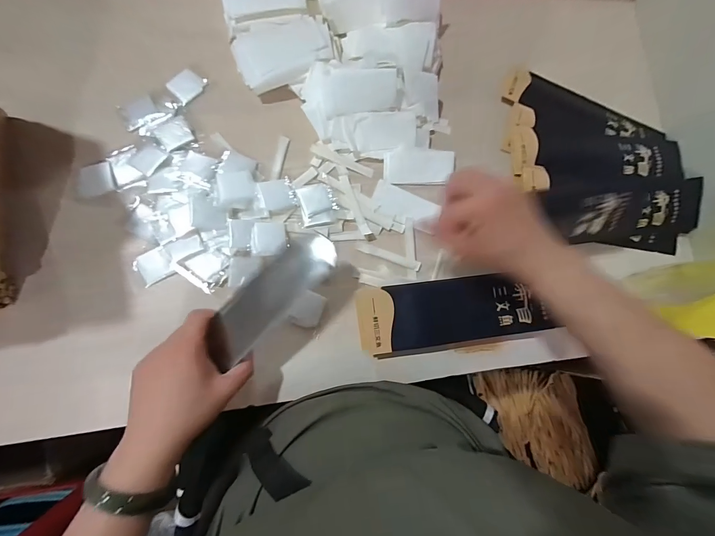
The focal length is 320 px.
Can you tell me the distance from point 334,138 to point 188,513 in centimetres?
49.7

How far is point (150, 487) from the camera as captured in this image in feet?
0.881

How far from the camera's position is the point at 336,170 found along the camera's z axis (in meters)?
0.432

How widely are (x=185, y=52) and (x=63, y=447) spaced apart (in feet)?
2.395

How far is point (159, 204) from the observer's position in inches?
15.31

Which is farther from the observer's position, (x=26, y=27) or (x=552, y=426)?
(x=552, y=426)

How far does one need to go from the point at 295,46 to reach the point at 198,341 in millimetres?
377

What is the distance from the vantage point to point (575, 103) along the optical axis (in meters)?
0.498

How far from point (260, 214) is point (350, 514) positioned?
328 mm

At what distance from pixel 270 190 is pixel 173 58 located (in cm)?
24.8

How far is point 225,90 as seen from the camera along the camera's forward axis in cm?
43.5

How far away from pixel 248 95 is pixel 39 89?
0.931ft

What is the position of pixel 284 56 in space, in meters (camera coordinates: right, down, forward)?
(-0.096, -0.274, 0.409)

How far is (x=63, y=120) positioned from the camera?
16.35 inches

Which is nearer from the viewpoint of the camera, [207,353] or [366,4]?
[207,353]

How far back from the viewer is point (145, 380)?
0.971 feet

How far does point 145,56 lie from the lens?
0.452 meters

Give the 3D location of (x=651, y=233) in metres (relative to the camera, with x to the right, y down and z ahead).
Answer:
(0.430, -0.051, 0.461)

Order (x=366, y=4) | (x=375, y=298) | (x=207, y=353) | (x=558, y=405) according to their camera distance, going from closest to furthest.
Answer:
(x=207, y=353)
(x=375, y=298)
(x=366, y=4)
(x=558, y=405)

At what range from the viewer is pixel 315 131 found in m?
0.422

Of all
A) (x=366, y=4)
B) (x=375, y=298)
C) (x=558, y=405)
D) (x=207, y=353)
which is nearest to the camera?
(x=207, y=353)

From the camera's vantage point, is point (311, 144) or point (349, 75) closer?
point (349, 75)

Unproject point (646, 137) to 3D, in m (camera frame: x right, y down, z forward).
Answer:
(0.439, -0.198, 0.480)
